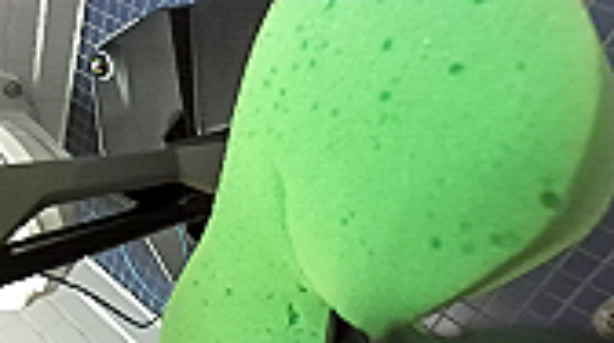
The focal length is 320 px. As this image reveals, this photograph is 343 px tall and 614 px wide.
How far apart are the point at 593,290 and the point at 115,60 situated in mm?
1014

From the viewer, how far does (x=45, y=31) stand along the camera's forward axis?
0.973 metres

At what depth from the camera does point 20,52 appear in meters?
0.945

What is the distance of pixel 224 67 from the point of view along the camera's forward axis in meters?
0.539

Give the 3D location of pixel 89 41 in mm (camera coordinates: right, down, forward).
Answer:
(-681, -433, 1035)

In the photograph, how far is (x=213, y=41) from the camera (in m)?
0.548

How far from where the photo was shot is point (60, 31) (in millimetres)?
1006

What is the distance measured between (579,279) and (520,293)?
4.12 inches

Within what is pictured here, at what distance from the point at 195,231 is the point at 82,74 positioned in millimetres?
903

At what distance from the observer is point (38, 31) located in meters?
0.959

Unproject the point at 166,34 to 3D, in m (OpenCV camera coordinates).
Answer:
(-0.225, -0.239, 0.542)

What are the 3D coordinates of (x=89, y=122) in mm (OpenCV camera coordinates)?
(-724, -181, 1101)

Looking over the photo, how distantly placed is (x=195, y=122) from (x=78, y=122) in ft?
2.773

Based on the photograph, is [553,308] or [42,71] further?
[42,71]

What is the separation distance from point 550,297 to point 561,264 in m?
0.075

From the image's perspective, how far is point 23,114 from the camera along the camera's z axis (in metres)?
0.999

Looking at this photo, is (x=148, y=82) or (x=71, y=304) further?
(x=71, y=304)

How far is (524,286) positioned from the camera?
2.136 feet

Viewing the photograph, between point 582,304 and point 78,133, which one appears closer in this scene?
point 582,304

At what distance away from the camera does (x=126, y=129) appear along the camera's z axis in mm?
600

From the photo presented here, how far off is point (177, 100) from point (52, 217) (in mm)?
343
